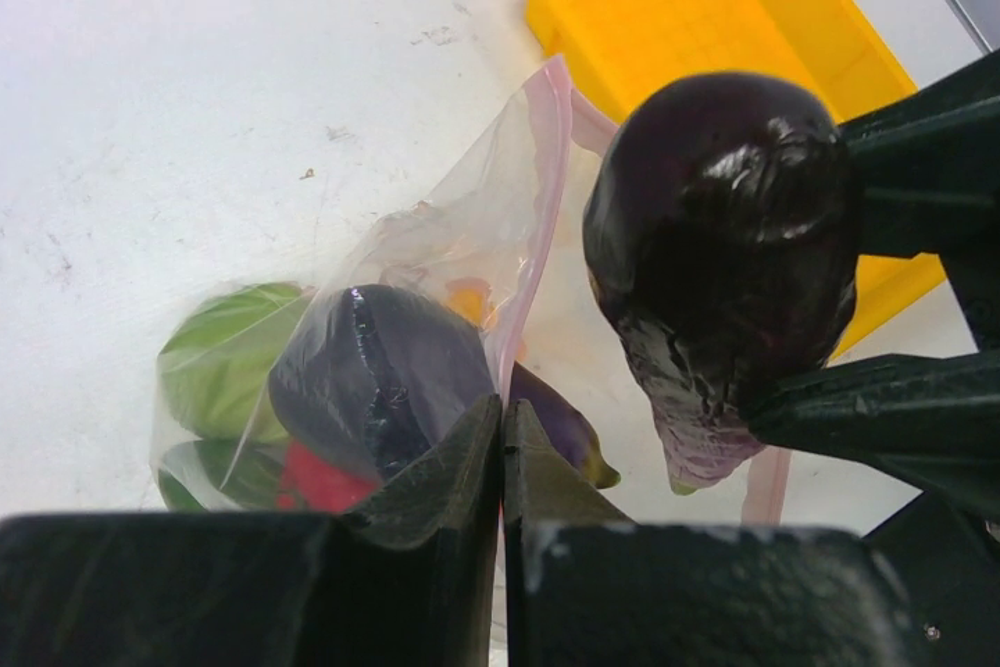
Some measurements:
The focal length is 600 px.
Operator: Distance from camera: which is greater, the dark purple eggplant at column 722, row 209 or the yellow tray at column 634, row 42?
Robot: the yellow tray
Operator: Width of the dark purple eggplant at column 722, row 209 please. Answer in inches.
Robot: ~1.5 inches
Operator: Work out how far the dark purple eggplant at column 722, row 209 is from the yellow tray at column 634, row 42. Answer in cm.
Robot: ~49.8 centimetres
